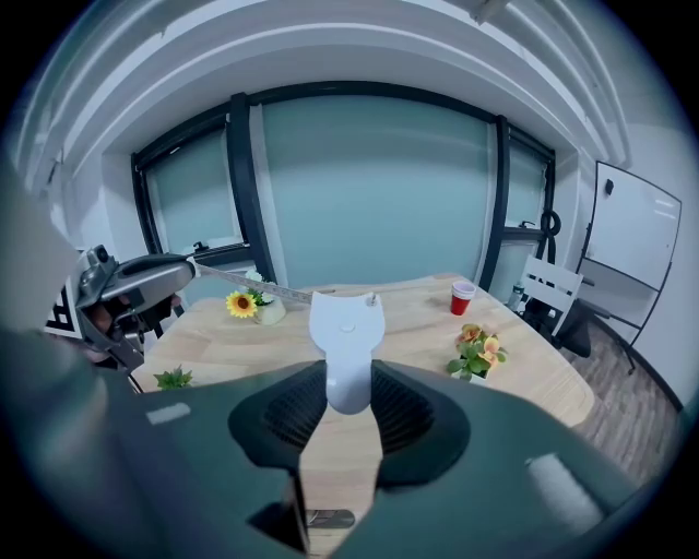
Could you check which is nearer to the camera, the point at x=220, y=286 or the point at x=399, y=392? the point at x=399, y=392
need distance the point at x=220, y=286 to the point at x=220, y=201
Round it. 57 cm
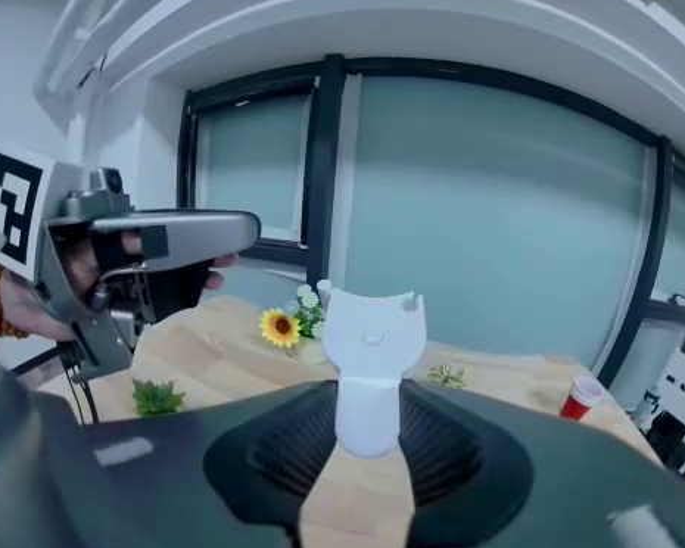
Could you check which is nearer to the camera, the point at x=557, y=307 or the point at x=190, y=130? the point at x=557, y=307
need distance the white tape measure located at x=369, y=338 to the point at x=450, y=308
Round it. 97 cm
